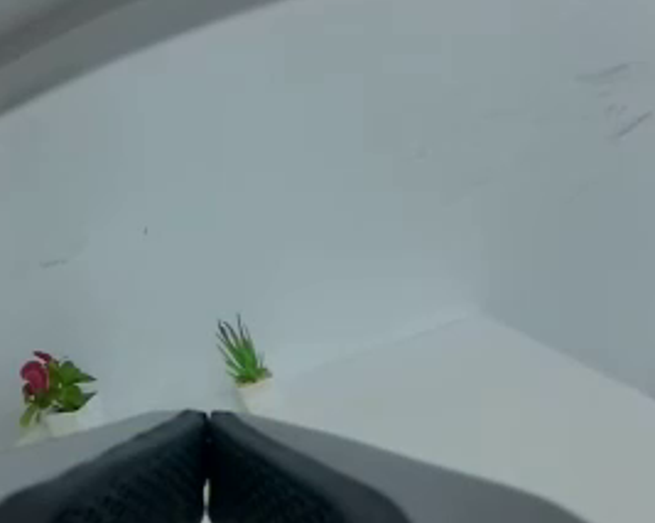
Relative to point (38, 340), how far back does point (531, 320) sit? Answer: That's about 12.7 cm.
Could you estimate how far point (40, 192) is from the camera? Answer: Close to 47.7 cm.
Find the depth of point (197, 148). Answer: Looks like 51.5 cm.
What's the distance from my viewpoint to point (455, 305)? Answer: That's 60.4 cm.
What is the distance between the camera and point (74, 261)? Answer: Approximately 50.1 cm.
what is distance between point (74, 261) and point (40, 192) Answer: Roughly 13.5 cm.
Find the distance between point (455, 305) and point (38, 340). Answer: I'd say 69.8 cm.
